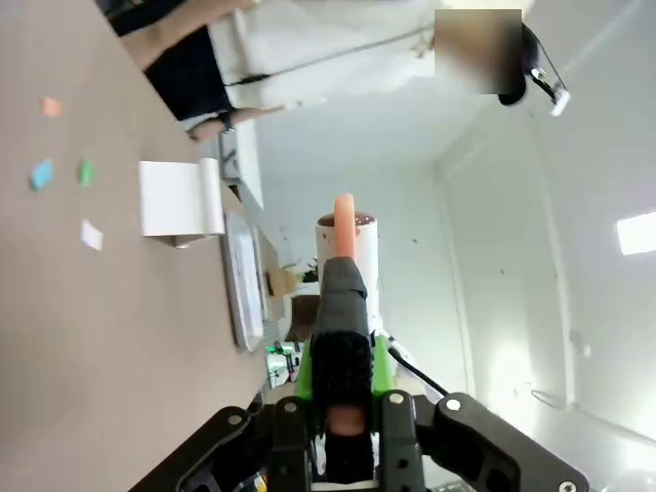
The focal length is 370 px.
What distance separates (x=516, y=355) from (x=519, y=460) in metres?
3.505

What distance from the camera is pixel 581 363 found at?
7.240 feet

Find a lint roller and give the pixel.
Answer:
(347, 231)

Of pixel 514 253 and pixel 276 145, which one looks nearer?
pixel 514 253

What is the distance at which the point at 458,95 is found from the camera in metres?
2.916

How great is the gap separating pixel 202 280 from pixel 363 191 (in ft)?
12.589

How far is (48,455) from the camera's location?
0.184 meters

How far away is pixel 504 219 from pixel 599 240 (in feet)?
3.815

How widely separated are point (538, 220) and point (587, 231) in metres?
0.557

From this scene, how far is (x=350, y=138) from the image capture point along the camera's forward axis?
3658 mm

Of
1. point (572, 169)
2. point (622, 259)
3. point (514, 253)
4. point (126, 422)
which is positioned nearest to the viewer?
point (126, 422)

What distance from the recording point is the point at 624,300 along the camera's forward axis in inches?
70.27

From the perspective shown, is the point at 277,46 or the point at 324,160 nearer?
the point at 277,46

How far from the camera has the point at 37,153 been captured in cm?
22.1

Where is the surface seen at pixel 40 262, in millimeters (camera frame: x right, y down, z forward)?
(-230, -2, 224)

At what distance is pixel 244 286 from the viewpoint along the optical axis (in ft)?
3.512

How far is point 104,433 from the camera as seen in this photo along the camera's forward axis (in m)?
0.267

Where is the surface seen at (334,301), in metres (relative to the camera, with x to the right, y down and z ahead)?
(0.000, 0.014, 0.140)
